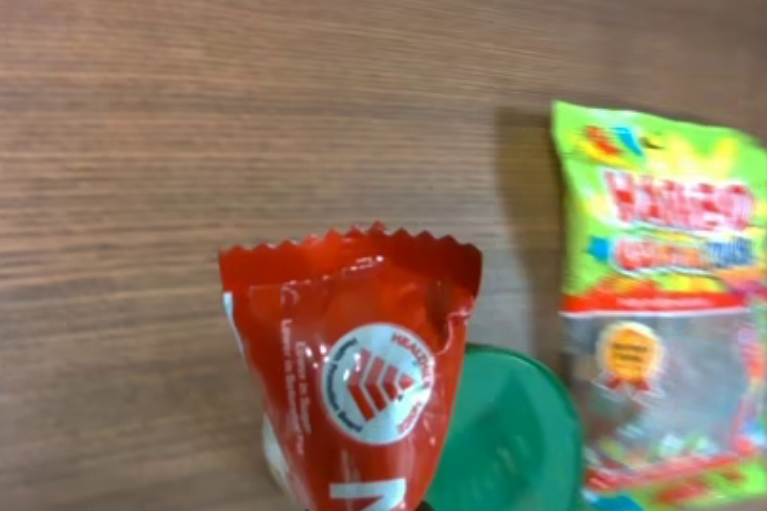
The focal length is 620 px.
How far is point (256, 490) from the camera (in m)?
0.215
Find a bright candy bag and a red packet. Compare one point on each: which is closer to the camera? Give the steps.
Bright candy bag: at (670, 283), depth ≈ 26.4 cm
Red packet: at (348, 372), depth ≈ 8.8 cm
Comparison: 8.8 < 26.4
Closer: red packet
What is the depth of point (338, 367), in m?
0.088
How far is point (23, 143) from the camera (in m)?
0.183
